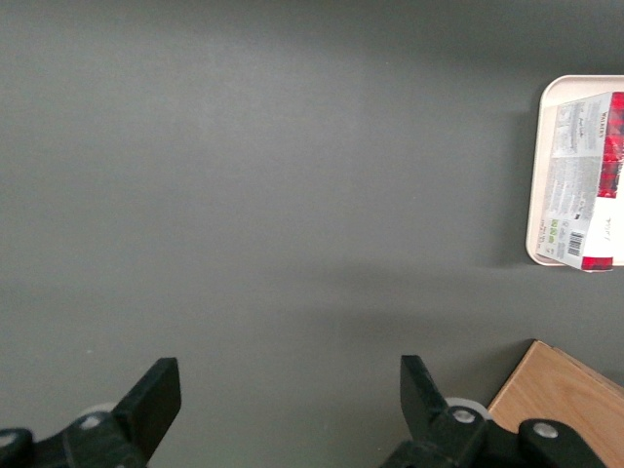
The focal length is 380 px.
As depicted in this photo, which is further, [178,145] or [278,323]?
[278,323]

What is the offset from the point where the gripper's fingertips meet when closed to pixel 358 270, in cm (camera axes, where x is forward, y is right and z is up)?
(39.8, 7.7, 0.6)

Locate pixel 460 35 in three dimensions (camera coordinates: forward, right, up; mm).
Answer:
(501, 195, 271)

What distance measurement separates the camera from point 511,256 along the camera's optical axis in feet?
1.832

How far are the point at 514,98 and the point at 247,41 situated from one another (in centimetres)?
37.2

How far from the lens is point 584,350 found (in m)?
0.586

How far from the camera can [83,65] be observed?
50.7 cm

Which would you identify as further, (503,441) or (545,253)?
(545,253)

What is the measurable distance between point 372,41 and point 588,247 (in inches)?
14.81

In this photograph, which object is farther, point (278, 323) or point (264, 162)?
point (278, 323)

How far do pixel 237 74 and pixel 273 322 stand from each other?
358mm

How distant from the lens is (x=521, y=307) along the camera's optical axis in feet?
1.881

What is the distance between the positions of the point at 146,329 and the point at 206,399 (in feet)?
0.482

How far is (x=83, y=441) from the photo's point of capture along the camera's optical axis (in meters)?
0.095

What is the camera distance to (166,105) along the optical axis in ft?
1.696

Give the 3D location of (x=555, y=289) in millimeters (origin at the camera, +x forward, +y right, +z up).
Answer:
(568, 363, -76)

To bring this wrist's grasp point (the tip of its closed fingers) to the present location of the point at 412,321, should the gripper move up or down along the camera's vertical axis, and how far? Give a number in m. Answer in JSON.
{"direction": "down", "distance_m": 0.073}

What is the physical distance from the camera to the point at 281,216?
546 mm

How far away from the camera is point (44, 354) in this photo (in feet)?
1.925

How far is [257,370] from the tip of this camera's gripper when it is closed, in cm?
46.3

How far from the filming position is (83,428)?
10.1 cm

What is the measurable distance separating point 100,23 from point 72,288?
0.374 m

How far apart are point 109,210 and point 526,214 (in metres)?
0.605

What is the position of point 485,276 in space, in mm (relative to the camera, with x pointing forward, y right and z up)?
(564, 255, -56)

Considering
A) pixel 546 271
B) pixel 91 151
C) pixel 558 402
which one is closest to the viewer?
pixel 558 402

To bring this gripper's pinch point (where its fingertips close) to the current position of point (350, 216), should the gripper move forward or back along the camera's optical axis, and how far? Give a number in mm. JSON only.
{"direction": "forward", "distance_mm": 383}

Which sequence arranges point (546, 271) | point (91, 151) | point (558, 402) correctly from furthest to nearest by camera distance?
1. point (546, 271)
2. point (91, 151)
3. point (558, 402)
